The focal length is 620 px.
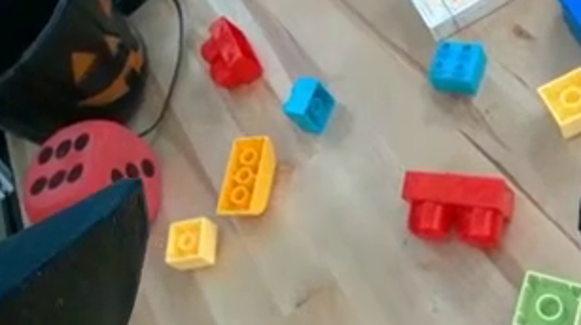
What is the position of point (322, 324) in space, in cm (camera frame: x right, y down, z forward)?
(2.2, 10.6, 41.8)

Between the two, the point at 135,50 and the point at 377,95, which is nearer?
the point at 377,95

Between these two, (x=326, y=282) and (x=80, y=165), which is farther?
(x=80, y=165)

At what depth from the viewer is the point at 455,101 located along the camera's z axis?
442 mm

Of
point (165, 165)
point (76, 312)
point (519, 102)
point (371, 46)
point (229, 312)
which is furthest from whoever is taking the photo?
point (165, 165)

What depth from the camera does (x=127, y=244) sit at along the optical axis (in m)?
0.099

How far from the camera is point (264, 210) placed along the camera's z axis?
1.547 ft

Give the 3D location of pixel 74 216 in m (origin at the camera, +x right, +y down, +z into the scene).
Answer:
(-0.031, 0.007, 0.090)

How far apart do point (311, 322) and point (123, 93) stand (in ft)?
0.942

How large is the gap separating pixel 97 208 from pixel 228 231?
0.401 metres

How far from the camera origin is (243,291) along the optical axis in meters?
0.459

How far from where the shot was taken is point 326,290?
42.7cm

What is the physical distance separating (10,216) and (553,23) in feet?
1.760

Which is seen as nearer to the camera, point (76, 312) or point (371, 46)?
point (76, 312)

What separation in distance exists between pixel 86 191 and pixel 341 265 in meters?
0.201

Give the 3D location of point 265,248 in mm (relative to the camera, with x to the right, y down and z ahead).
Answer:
(-18, 63, 466)

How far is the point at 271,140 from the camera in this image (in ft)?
1.592

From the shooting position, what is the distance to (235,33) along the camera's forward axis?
0.552 meters

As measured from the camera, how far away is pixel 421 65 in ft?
1.547

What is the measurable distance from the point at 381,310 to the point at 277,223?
108 millimetres

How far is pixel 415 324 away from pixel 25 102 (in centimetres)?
36.0

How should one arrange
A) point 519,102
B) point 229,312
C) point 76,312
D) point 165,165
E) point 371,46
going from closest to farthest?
point 76,312
point 519,102
point 229,312
point 371,46
point 165,165

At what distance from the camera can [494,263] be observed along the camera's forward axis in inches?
14.90
